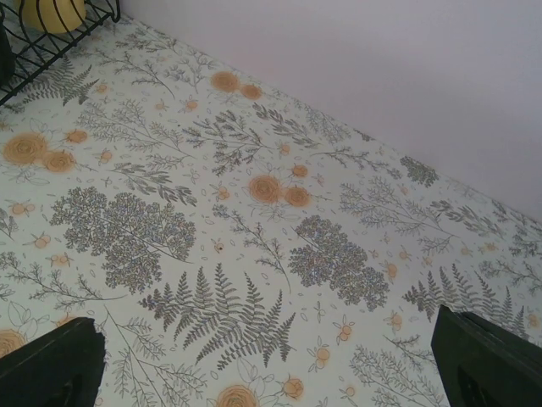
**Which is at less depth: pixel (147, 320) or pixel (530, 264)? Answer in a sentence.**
Pixel (147, 320) is closer.

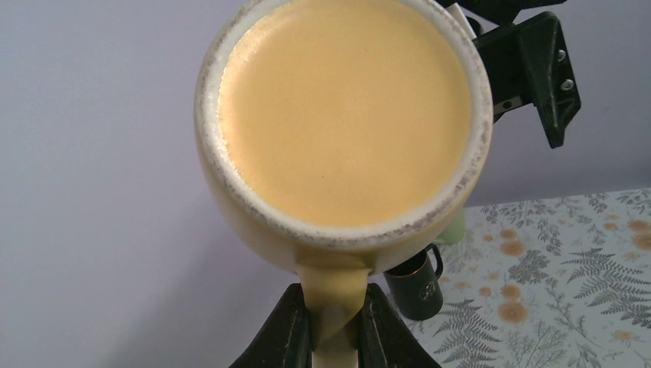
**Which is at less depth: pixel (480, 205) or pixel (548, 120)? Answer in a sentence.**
Pixel (548, 120) is closer.

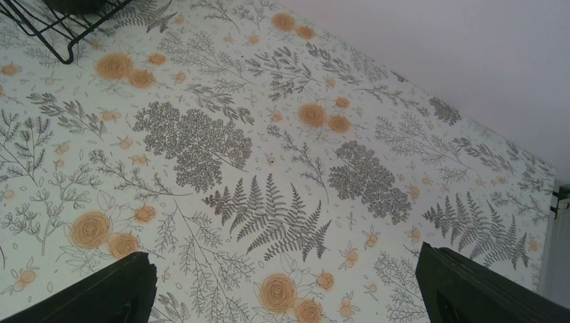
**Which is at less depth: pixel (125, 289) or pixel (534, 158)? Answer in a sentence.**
Pixel (125, 289) is closer.

